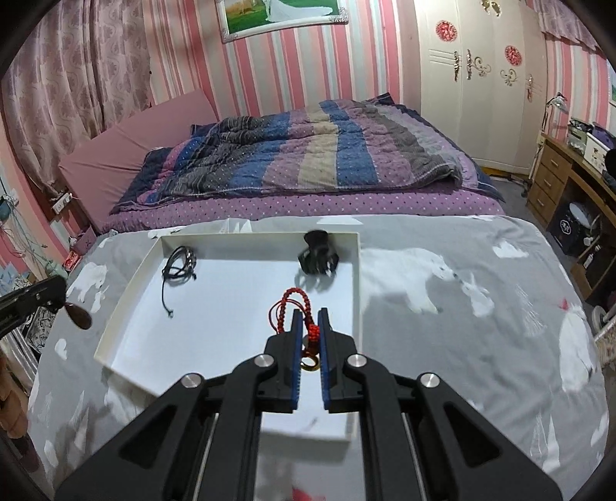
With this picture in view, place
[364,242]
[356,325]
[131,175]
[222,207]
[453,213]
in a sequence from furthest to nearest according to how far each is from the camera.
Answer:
[131,175] → [222,207] → [453,213] → [364,242] → [356,325]

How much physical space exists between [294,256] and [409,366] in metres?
0.204

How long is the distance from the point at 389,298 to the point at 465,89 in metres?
2.293

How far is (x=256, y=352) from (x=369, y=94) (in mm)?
2725

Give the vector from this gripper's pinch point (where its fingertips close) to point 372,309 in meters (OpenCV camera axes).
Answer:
(0.072, 0.027, 0.130)

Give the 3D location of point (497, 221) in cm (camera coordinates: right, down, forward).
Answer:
(35.0, -6.0, 33.3)

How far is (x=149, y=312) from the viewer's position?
11.23 inches

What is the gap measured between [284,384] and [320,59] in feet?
9.037

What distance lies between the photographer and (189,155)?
4.391ft

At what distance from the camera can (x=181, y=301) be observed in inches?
11.60

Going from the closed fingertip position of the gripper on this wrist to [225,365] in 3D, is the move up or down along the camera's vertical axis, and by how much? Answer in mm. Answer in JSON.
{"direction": "down", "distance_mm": 87}

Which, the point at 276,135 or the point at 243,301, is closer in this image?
the point at 243,301

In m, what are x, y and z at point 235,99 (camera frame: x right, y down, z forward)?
(-0.864, -1.799, 2.261)

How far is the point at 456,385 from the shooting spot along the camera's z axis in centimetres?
17.9

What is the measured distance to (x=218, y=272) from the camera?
1.074ft

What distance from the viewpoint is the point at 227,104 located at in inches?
90.41

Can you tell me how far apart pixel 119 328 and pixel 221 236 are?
21.7 centimetres

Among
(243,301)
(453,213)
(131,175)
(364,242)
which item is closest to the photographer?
(243,301)

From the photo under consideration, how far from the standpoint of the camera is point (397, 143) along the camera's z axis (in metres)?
1.117

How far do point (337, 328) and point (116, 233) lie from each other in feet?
4.631

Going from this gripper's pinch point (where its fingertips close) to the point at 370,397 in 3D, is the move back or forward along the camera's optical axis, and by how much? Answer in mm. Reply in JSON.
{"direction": "back", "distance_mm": 74}

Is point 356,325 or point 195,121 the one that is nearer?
point 356,325

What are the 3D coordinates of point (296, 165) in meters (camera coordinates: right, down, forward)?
(-0.057, -0.403, 1.035)

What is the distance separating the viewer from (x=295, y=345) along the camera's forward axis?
0.086m

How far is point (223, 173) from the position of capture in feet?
3.568

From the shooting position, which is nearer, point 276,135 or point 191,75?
point 276,135

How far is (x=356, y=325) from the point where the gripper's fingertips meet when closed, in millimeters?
121
